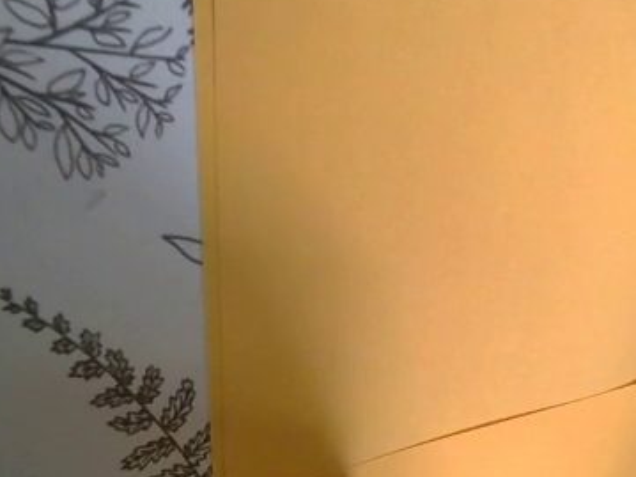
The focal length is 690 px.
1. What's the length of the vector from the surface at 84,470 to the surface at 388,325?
About 0.040 m apart.
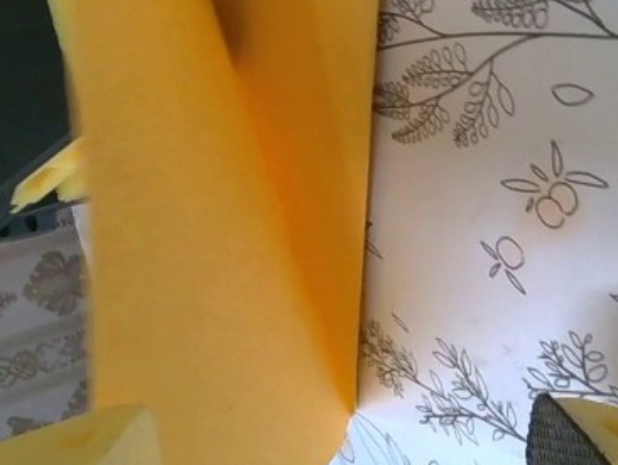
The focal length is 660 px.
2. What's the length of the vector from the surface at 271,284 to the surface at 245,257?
About 0.010 m apart.
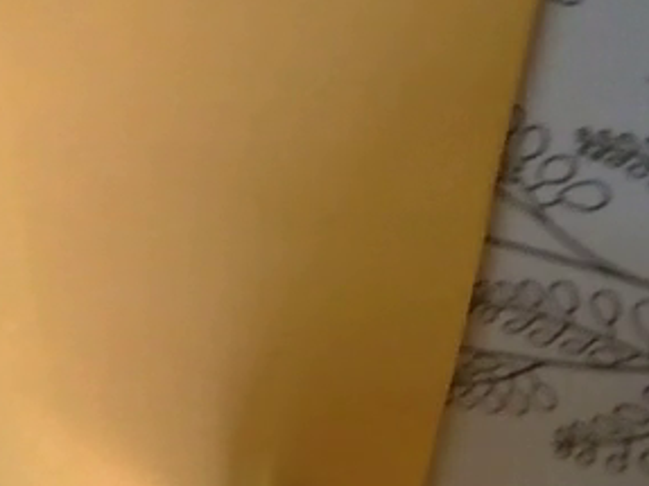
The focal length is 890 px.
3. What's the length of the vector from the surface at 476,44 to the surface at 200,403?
About 0.046 m apart.
